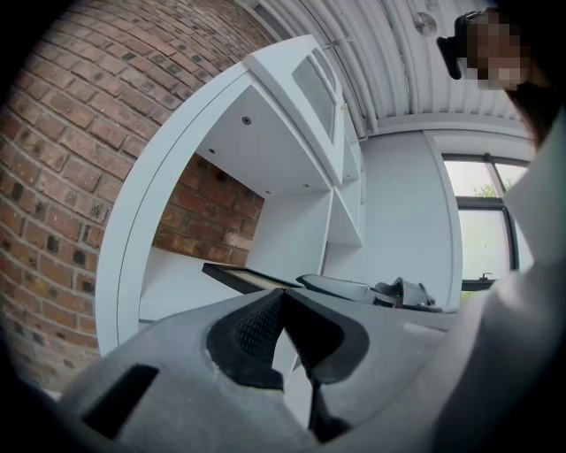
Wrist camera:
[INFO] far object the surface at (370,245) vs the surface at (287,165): the surface at (370,245)
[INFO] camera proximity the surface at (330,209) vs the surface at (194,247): the surface at (330,209)
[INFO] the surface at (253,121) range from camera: 16.7 centimetres
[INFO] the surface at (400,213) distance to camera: 82.6 centimetres
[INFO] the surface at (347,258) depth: 86.7 centimetres
